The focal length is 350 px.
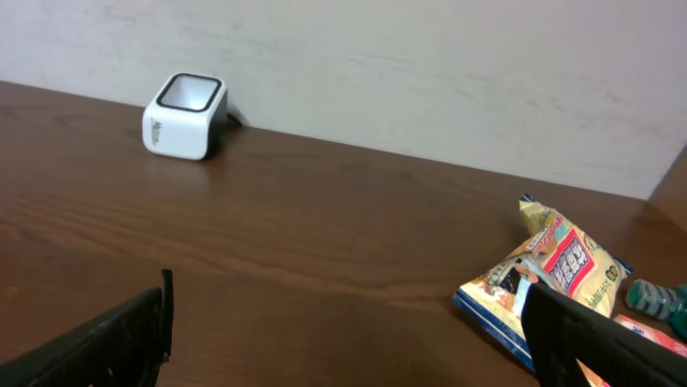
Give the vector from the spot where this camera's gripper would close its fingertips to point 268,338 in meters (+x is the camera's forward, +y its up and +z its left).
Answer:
(0.177, -0.080, 0.056)

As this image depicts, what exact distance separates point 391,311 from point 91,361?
0.275 m

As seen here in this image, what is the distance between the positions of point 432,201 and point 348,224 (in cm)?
13.8

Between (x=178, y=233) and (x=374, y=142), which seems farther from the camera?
(x=374, y=142)

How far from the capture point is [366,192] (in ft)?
1.561

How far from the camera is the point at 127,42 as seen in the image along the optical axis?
541 mm

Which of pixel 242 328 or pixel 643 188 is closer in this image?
pixel 242 328

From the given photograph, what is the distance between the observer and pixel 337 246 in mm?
376

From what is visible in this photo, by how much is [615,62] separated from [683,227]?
0.894 feet

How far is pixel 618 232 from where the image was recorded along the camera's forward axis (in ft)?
1.578

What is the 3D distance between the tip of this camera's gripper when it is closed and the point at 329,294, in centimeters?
23.2

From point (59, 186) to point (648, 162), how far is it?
2.637 feet

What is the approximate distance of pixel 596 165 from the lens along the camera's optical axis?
542mm

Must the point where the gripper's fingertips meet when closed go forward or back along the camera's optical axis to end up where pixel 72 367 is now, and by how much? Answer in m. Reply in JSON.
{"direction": "back", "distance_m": 0.033}

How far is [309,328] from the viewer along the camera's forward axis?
285 millimetres

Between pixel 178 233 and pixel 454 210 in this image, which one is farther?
pixel 454 210

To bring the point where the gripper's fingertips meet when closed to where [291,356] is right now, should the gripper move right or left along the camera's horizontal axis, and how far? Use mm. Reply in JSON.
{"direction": "left", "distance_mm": 37}

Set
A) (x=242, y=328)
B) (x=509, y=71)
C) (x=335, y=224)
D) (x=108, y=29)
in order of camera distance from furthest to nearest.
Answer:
(x=108, y=29) → (x=509, y=71) → (x=335, y=224) → (x=242, y=328)

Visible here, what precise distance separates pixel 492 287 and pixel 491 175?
0.335 meters

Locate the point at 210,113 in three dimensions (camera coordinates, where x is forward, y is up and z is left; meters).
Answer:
(0.454, 0.102, 0.169)

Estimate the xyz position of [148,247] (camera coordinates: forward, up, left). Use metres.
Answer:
(0.331, -0.053, 0.184)

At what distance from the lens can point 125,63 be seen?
0.557 metres

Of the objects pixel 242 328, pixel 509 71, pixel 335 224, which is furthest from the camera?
pixel 509 71

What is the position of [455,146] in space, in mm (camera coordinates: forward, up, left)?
(555, 72, -184)

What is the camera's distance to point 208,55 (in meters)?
0.535

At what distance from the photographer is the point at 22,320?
0.828 ft

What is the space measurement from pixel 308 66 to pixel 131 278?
37.3cm
